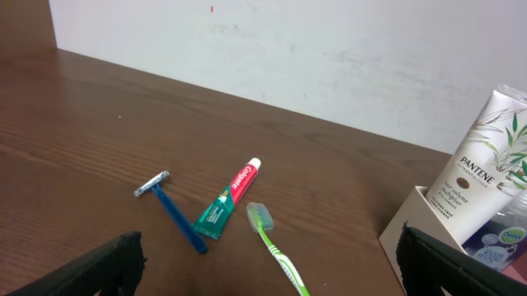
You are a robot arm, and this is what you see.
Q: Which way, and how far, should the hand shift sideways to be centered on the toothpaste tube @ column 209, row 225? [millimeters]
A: left 61 millimeters
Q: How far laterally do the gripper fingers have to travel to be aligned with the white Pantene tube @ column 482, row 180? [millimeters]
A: right 184 millimeters
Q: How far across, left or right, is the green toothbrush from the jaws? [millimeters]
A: left 7 millimeters
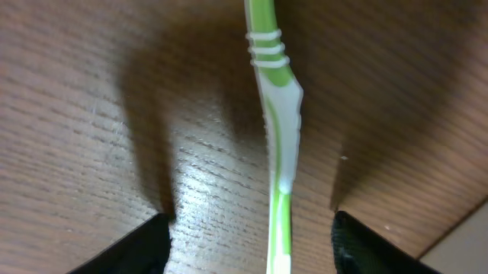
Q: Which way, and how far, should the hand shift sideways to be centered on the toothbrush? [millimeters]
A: right 12 millimeters
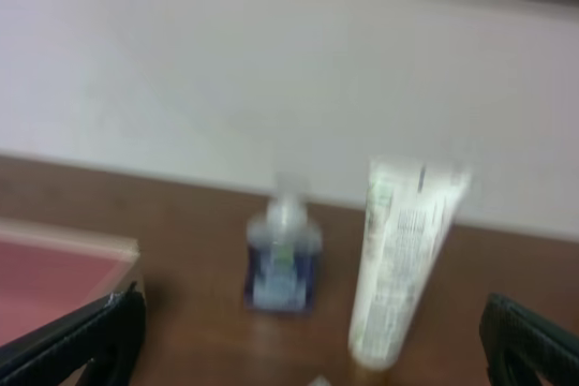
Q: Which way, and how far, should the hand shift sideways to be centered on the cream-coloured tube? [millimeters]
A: right 77 millimeters
